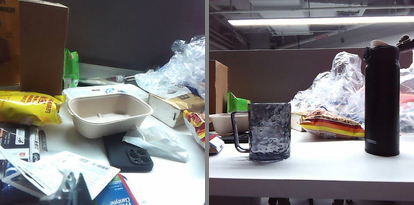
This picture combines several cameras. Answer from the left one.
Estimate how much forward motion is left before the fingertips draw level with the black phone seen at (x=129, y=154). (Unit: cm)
20.3 cm
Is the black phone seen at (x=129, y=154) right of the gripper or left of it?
Right
